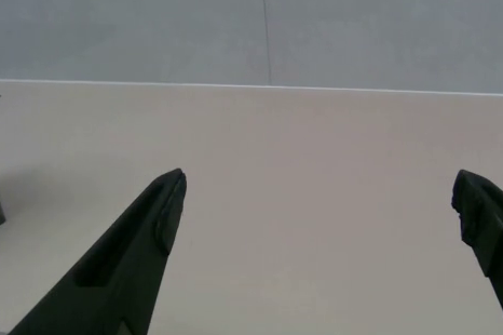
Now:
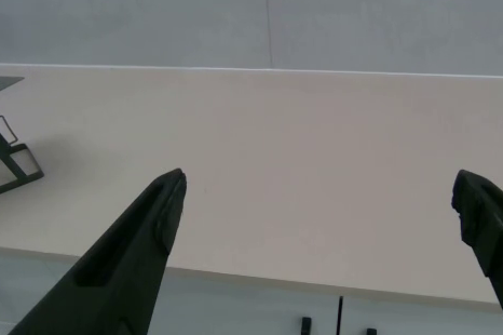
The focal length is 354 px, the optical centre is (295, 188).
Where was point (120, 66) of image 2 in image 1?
[105, 81]
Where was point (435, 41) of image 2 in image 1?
[451, 57]
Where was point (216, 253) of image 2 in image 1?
[199, 332]
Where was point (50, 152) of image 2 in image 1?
[16, 190]
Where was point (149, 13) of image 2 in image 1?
[135, 25]
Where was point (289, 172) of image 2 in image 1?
[288, 218]
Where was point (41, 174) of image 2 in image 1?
[2, 219]
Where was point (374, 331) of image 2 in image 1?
out of view
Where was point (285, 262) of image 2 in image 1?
out of view
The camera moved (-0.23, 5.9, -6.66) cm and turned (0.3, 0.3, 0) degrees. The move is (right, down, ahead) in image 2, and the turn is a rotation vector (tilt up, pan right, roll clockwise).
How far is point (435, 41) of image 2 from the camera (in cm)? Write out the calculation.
Match in image 1: (451, 57)
Lens distortion: small
Corrected for the turn = (451, 57) rotated by (-0.3, -0.3, 0) degrees = (448, 59)
Parallax in y = 59 - 41 = 18 px
Pixels from centre = 59 - 188 = -129 px
Depth = (focal length * move down - pixels from centre * move ahead) / parallax = (354 * 5.9 - (-129) * (-6.66)) / 18 = (2088.6 - 859.14) / 18 = 1229.46 / 18 = 68.3 cm
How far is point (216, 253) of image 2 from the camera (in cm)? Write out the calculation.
Match in image 1: (199, 332)
Lens distortion: small
Corrected for the turn = (199, 332) rotated by (-0.3, -0.3, 0) degrees = (197, 334)
Parallax in y = 334 - 253 = 81 px
Pixels from centre = 334 - 188 = 146 px
Depth = (focal length * move down - pixels from centre * move ahead) / parallax = (354 * 5.9 - 146 * (-6.66)) / 81 = (2088.6 - (-972.36)) / 81 = 3060.96 / 81 = 37.8 cm
